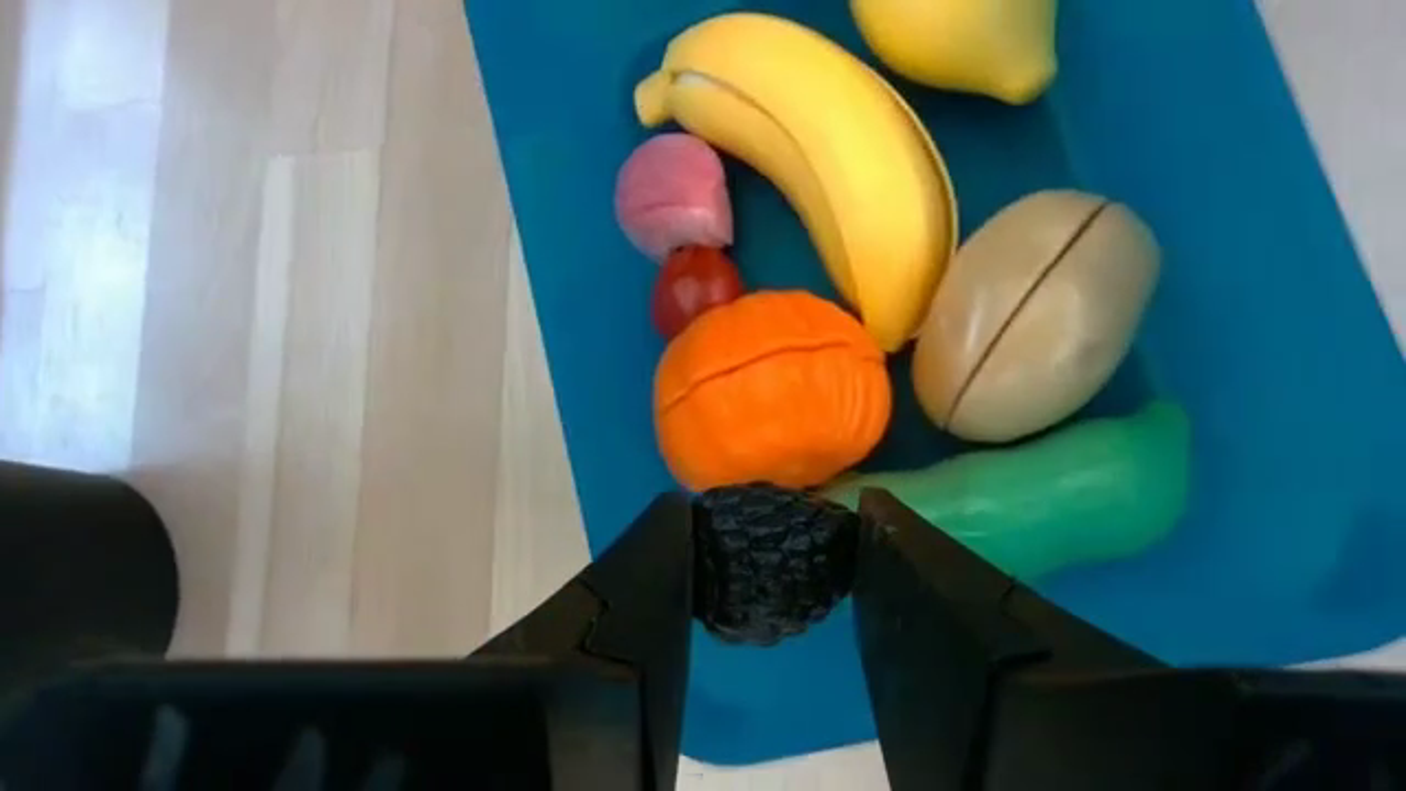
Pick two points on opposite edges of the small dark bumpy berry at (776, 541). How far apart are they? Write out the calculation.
Real size ≈ 2.0 cm
Opposite edges: (776, 486), (776, 642)
Apparent size = 642 − 486 = 156 px
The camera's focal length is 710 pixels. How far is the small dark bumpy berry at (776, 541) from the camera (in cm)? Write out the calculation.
Distance = focal length × real size / apparent size = 710 × 2.0 / 156 = 9.1 cm
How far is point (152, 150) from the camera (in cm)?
24.9
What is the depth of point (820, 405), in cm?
13.1
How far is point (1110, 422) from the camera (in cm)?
13.9
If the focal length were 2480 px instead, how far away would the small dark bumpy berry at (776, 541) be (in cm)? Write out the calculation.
Distance = focal length × real size / apparent size = 2480 × 2.0 / 156 = 31.8 cm
